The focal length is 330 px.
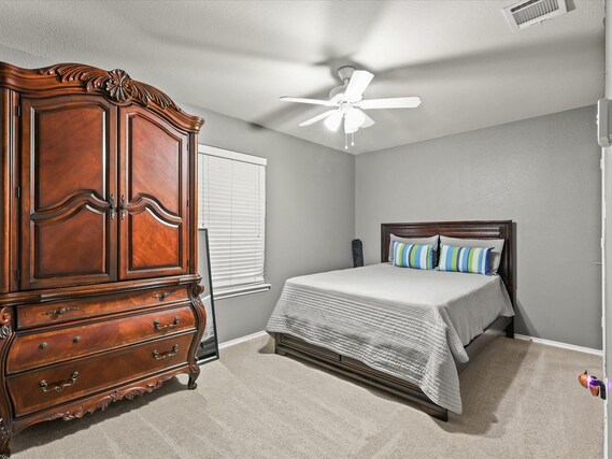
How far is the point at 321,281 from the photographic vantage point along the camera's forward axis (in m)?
3.25

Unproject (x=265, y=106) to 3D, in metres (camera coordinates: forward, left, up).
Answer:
(3.33, 0.41, 1.23)

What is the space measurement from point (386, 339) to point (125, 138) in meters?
2.33

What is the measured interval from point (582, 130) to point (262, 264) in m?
3.61

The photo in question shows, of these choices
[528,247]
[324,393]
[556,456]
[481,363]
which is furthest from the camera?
[528,247]

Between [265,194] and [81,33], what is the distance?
7.35ft

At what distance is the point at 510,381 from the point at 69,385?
319cm

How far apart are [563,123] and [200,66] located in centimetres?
362

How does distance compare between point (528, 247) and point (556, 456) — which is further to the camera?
point (528, 247)

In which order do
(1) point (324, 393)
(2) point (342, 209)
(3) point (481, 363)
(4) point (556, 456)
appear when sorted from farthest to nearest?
(2) point (342, 209) → (3) point (481, 363) → (1) point (324, 393) → (4) point (556, 456)

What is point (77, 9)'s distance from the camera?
1892 mm

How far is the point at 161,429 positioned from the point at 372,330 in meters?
1.58

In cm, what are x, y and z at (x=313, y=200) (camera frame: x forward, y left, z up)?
(463, -10, 40)

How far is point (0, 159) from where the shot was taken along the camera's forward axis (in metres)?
1.80

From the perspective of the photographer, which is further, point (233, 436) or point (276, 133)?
point (276, 133)

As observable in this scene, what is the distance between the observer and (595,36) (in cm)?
217

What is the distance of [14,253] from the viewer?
1837mm

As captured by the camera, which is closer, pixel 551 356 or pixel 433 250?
pixel 551 356

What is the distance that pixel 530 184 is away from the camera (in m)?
3.74

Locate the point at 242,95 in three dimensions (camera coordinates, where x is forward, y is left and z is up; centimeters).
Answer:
(306, 59, 124)

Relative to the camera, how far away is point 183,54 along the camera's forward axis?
238 cm

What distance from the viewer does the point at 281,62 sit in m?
2.49

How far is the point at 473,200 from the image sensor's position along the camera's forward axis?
13.6ft
